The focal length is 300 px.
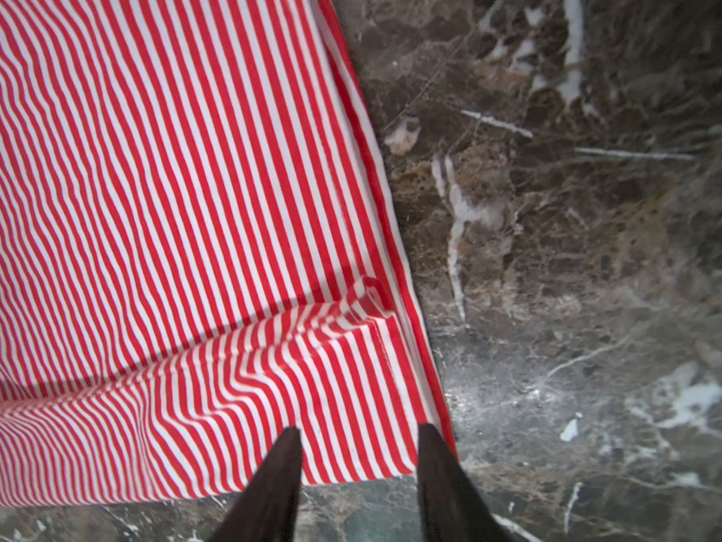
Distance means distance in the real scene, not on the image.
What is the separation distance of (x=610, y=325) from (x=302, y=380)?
0.146m

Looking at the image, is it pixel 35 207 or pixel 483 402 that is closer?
pixel 483 402

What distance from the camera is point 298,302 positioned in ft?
0.530

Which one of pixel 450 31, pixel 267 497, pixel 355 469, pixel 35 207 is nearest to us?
pixel 267 497

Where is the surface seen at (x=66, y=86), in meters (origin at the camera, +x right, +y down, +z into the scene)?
(-0.170, -0.100, 0.174)

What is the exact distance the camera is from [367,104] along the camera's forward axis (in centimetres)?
13.7

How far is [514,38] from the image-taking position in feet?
0.394

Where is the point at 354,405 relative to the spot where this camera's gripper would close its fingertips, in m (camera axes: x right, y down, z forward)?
(-0.002, 0.016, 0.065)

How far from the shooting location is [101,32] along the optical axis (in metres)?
0.162

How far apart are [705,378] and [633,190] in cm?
7.9

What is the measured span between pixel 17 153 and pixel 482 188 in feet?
0.913

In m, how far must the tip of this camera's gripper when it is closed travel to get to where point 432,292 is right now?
0.074

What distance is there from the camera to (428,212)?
0.457 feet

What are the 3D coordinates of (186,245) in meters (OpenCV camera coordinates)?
(-0.099, -0.014, 0.172)

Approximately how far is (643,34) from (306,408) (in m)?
0.211

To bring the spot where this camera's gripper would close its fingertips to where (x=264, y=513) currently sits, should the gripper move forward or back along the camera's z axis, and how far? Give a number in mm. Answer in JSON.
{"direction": "back", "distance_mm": 31}

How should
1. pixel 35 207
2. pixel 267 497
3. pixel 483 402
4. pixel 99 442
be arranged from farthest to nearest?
pixel 99 442 → pixel 35 207 → pixel 483 402 → pixel 267 497

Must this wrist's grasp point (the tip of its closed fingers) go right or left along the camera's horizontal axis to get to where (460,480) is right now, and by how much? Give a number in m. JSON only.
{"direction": "right", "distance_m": 0.024}

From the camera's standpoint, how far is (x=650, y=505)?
5.45 inches

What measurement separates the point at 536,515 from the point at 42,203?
0.330 metres

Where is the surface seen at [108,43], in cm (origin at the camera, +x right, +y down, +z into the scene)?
(-13.7, -11.5, 16.2)

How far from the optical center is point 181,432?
0.192m

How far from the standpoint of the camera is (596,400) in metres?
0.136

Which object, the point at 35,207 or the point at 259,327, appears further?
the point at 35,207

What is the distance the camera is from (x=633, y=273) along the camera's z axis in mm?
124

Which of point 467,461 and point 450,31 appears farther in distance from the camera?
point 467,461

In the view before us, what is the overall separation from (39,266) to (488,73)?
0.947 feet
